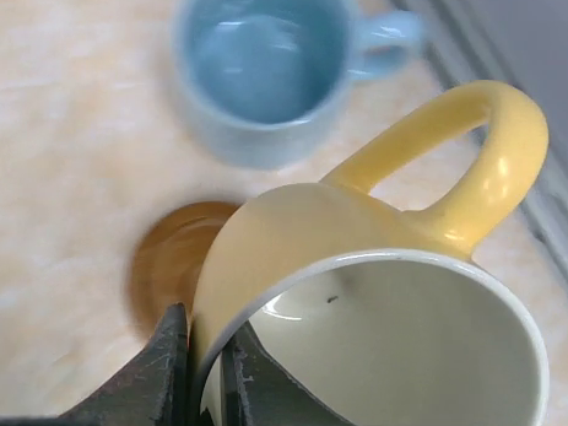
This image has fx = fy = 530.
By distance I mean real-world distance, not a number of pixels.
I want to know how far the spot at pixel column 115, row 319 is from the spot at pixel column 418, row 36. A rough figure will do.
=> 242 mm
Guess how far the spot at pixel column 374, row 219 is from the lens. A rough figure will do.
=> That's 120 mm.
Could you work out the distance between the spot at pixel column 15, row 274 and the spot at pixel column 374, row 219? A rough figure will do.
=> My estimate is 286 mm.
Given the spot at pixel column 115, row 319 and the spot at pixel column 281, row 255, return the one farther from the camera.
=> the spot at pixel column 115, row 319
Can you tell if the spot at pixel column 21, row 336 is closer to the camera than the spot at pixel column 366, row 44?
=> Nope
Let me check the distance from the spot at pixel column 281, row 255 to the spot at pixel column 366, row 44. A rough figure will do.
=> 197 mm
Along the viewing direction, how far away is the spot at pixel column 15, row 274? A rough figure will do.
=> I'd estimate 326 mm.
